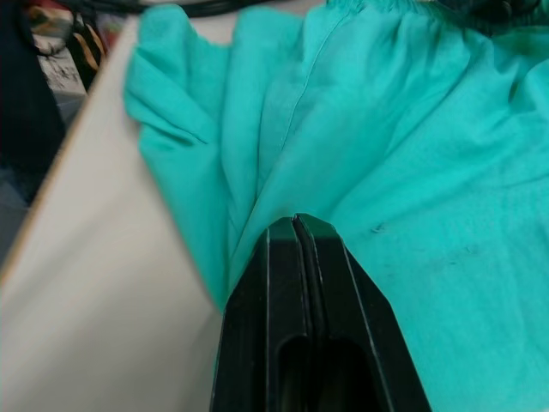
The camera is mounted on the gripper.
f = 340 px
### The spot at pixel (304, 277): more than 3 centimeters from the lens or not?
Yes

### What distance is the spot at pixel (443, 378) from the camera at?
Roughly 8.2 centimeters

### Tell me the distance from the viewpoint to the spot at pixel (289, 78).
Roughly 12.4 centimeters

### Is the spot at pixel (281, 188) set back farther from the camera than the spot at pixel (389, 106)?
No

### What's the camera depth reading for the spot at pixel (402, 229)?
Roughly 10.3 centimeters

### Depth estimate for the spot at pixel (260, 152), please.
Roughly 11.1 centimeters

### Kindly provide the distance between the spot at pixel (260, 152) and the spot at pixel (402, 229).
Roughly 5.1 centimeters

